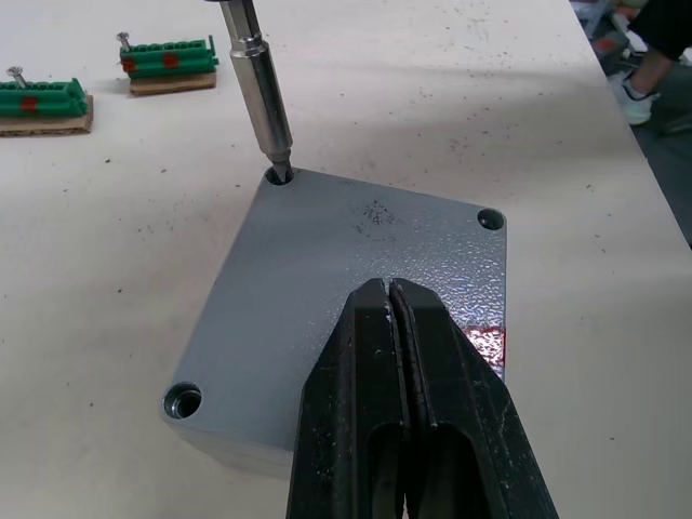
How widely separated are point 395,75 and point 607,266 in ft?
0.490

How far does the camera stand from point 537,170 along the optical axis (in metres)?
0.209

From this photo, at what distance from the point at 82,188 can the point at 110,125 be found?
1.62 inches

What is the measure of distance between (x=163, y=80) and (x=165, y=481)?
0.191 meters

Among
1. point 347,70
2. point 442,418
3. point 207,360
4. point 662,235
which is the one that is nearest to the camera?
point 442,418

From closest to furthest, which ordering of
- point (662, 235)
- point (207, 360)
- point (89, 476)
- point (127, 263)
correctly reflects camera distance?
point (207, 360), point (89, 476), point (127, 263), point (662, 235)

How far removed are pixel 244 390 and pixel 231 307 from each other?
20mm

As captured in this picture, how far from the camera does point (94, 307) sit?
0.493ft

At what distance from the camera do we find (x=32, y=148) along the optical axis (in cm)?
19.2

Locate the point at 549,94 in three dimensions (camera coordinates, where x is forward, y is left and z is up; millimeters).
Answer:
(245, -117, 94)

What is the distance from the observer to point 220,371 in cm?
9.3

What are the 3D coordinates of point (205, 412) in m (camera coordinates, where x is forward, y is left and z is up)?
(0.088, 0.029, -0.032)

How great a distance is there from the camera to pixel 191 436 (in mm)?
91

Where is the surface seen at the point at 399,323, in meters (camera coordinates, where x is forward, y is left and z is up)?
(0.081, -0.010, -0.013)

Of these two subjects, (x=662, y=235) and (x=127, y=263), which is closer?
(x=127, y=263)

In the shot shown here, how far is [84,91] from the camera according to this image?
212 millimetres

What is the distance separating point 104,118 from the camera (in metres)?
0.206

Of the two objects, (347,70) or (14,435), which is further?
(347,70)

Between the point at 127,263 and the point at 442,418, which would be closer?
the point at 442,418

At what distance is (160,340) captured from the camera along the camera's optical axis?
5.75 inches

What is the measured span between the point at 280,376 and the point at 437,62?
0.227 m

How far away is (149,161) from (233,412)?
0.143 metres

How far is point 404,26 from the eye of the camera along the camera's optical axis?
0.273m
